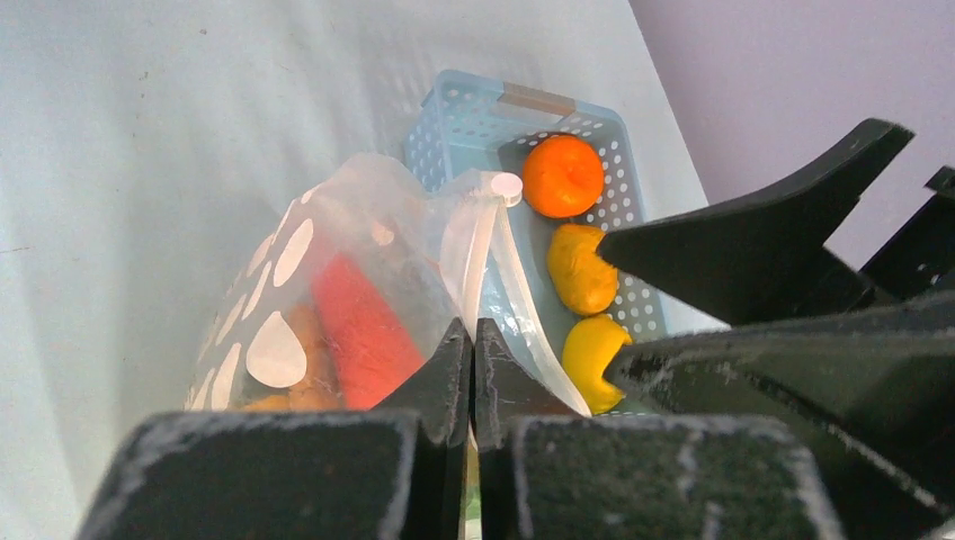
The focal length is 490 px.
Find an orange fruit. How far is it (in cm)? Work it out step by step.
Position in the image: (562, 165)
Opposite edges: (563, 135), (563, 217)
Span in pixels = 217 − 135 = 82 px
Physical span ≈ 7.8 cm
Distance = focal length × physical span ÷ span in pixels = 490 × 7.8 ÷ 82 = 46.6 cm
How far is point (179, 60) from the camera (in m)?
0.341
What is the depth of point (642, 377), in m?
0.126
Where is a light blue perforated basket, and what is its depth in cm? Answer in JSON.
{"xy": [489, 118], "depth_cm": 42.4}
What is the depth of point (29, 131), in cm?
28.5
